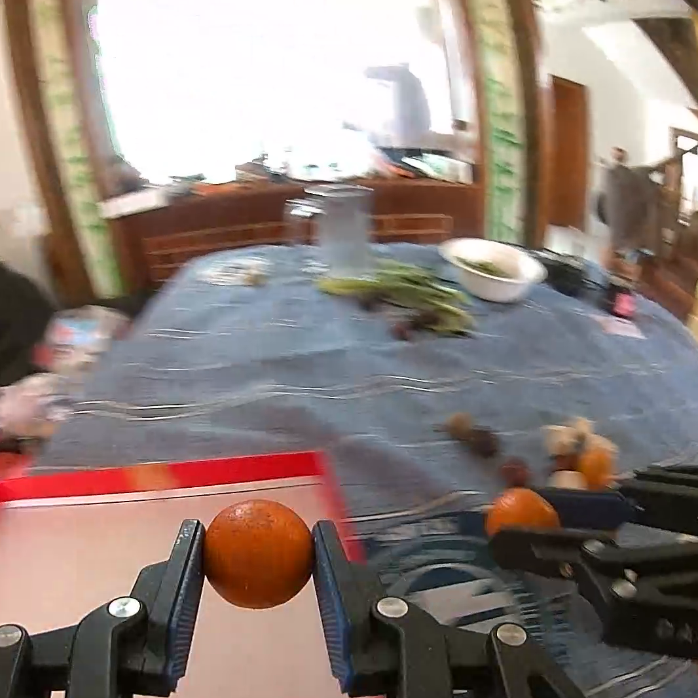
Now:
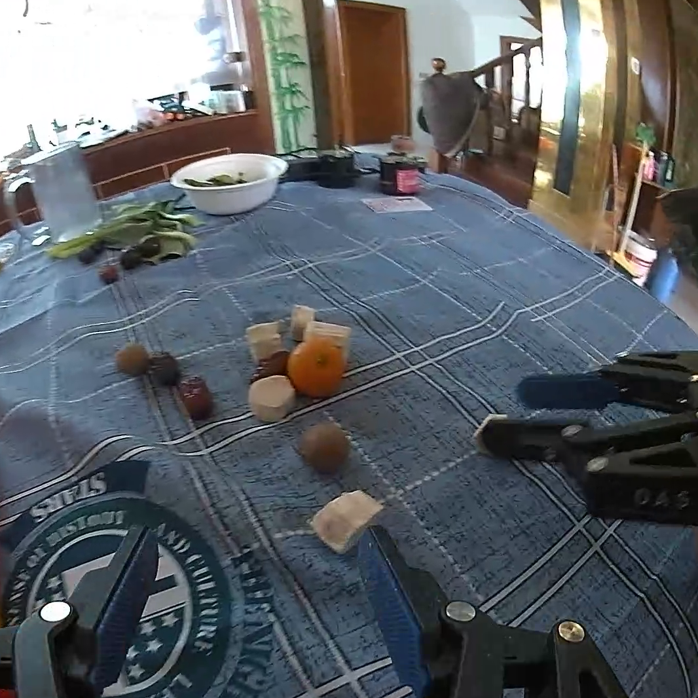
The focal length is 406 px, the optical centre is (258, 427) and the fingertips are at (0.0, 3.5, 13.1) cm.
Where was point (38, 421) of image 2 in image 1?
[378, 456]
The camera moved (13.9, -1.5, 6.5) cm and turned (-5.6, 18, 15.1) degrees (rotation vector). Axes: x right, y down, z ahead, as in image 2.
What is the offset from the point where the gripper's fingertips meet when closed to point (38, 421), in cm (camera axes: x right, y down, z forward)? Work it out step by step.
Match in image 1: (378, 456)
Lens distortion: too large to triangulate
Estimated depth ≈ 23.3 cm
Right of the camera ≈ -14.1 cm
Down from the camera ≈ -0.4 cm
Offset = (right, down, depth) - fingertips = (-14.1, -0.4, 23.3) - (0.0, 3.5, 13.1) = (-14.1, -3.9, 10.2) cm
Is that point where the fingertips would close? no
